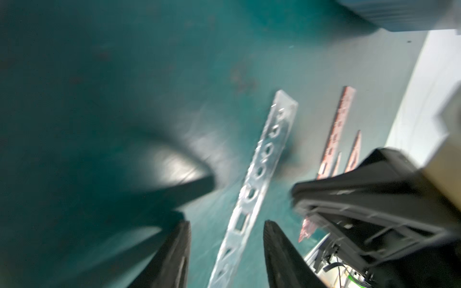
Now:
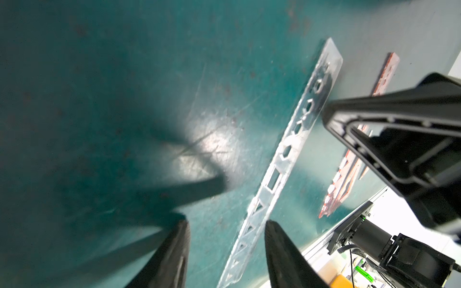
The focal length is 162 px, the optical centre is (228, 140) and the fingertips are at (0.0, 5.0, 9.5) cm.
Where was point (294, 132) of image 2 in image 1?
[257, 175]
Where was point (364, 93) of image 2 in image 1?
[326, 123]
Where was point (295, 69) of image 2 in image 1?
[248, 122]
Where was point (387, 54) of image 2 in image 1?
[343, 87]
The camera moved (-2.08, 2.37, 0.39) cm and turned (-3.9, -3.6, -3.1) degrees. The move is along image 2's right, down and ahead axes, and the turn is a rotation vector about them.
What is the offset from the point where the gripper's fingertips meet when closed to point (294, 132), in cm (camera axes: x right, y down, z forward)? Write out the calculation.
In image 1: (257, 175)
Lens distortion: small, but non-square pixels can throw off triangulation
Estimated depth ≈ 12.4 cm
Right of the camera = (x - centre x) · depth / focal length = (294 - 228) · 12.4 / 162 = 5.1 cm
Down from the camera = (y - centre y) · depth / focal length = (132 - 140) · 12.4 / 162 = -0.6 cm
Offset = (right, down, depth) - fingertips = (5.1, -0.6, 12.4) - (0.0, 5.0, 9.5) = (5.1, -5.6, 2.9) cm
If I closed now, would that point be between the fingertips? no
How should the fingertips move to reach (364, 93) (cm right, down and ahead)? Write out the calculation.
In image 1: (326, 123)
Lens distortion: small
Corrected for the turn = (326, 123) rotated by (3.9, 3.6, 3.1) degrees = (343, 117)
Parallax in y = 117 - 93 = 24 px
Pixels from centre = 117 - 140 = -23 px
Depth = (focal length · move down - pixels from centre · move ahead) / parallax = (162 · 2.37 - (-23) · 0.39) / 24 = (383.94 - (-8.97)) / 24 = 392.91 / 24 = 16.4 cm
Right of the camera ≈ 13.9 cm
Down from the camera ≈ -4.5 cm
Offset = (right, down, depth) - fingertips = (13.9, -4.5, 16.4) - (0.0, 5.0, 9.5) = (13.9, -9.5, 6.9) cm
If I closed now, would that point be between the fingertips? no
